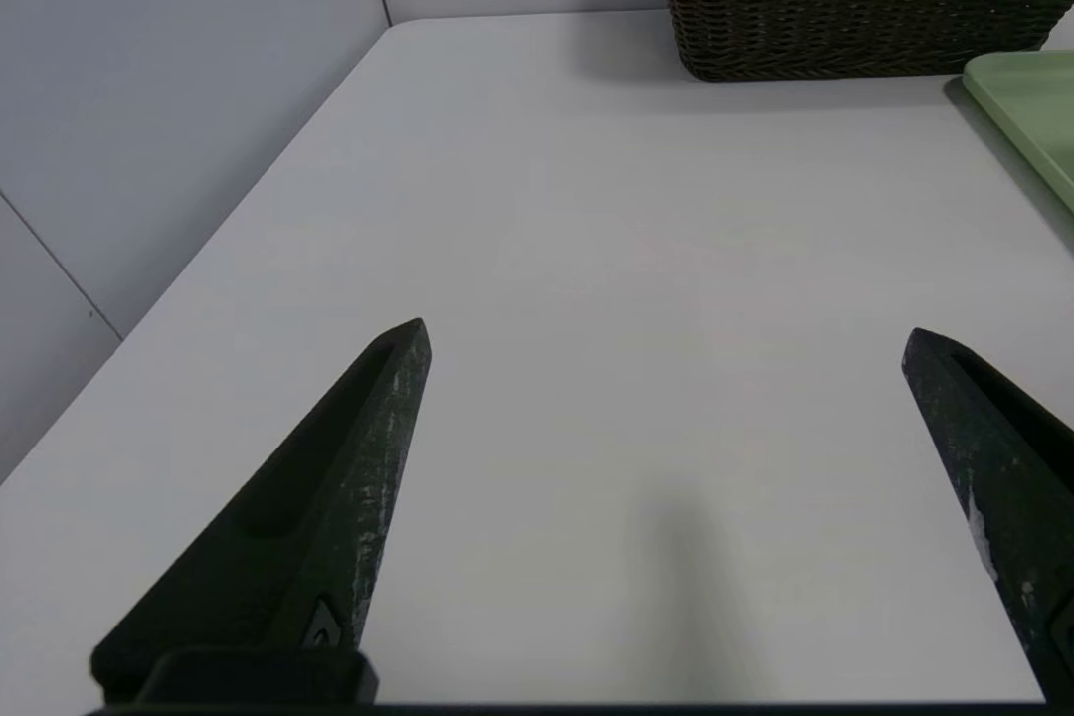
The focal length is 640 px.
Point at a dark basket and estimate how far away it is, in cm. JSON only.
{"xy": [747, 38], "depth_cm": 40.2}
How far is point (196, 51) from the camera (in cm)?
34.0
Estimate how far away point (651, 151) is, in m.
0.367
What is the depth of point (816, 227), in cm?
30.7
